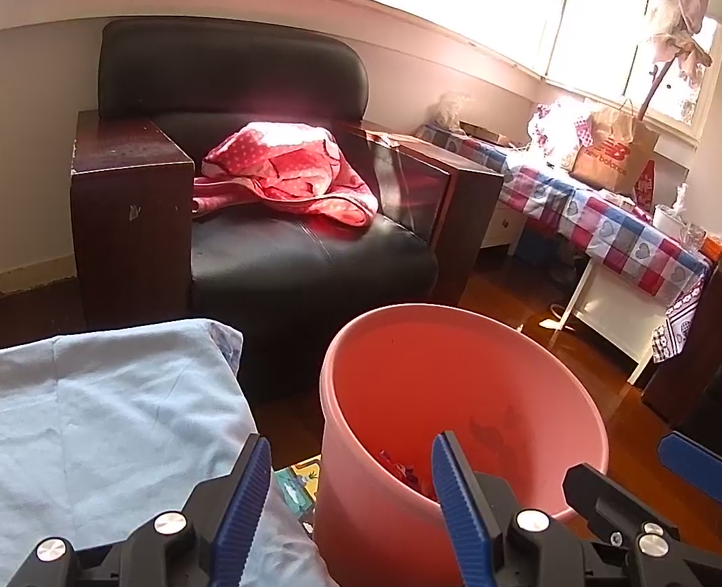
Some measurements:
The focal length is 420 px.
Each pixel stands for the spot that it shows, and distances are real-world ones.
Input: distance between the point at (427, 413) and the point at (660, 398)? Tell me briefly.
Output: Straight-line distance, the point at (427, 413) to the point at (660, 398): 1.21m.
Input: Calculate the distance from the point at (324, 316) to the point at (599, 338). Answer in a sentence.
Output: The actual distance between the point at (324, 316) and the point at (599, 338) is close to 1.27m.
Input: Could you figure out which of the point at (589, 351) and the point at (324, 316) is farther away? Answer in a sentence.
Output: Looking at the point at (589, 351) and the point at (324, 316), the one further back is the point at (589, 351).
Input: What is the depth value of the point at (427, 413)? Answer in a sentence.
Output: The camera sees the point at (427, 413) at a depth of 0.41m.
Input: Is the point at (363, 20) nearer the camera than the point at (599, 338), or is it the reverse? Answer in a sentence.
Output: Between the point at (363, 20) and the point at (599, 338), the one more in the foreground is the point at (363, 20).
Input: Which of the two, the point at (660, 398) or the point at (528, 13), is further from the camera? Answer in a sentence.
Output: In terms of distance to the camera, between the point at (660, 398) and the point at (528, 13) the larger belongs to the point at (528, 13).
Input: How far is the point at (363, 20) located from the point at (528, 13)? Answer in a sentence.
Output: Going straight from the point at (363, 20) to the point at (528, 13) covers 1.13m.
